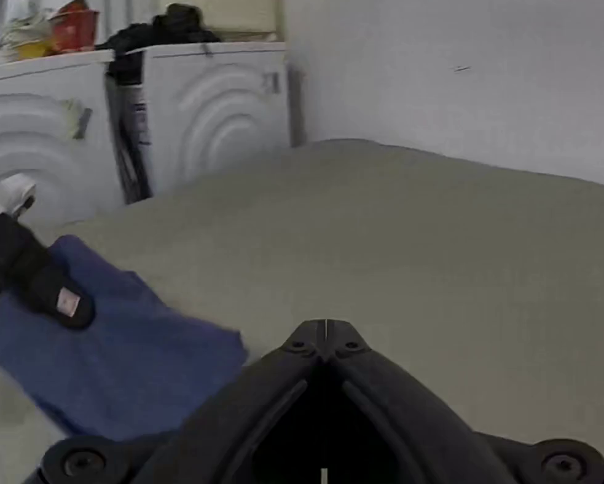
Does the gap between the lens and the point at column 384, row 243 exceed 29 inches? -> nope
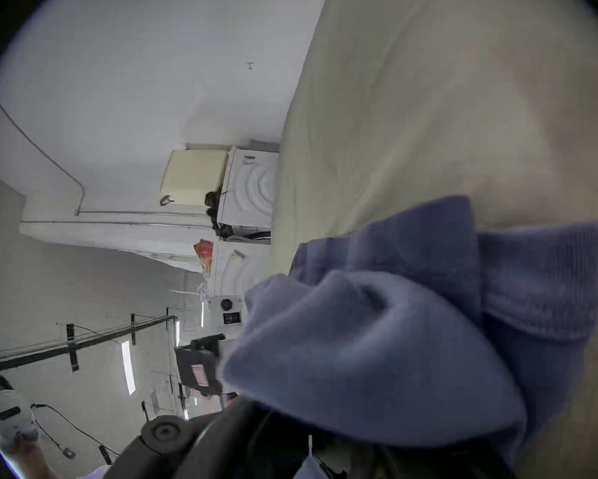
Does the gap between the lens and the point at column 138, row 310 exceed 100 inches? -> yep
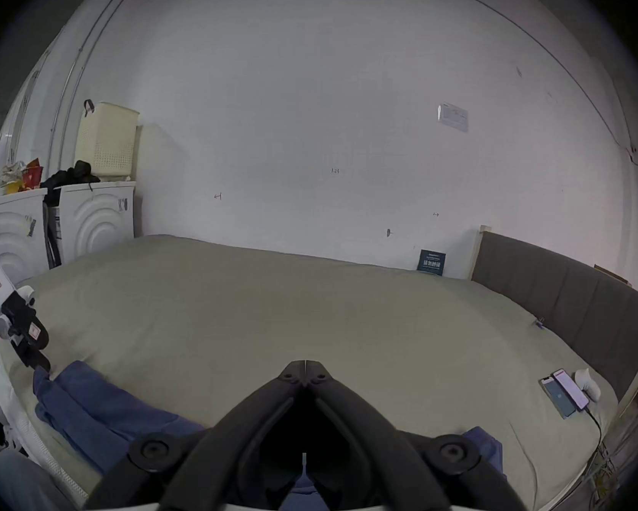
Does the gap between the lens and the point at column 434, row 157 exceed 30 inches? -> yep
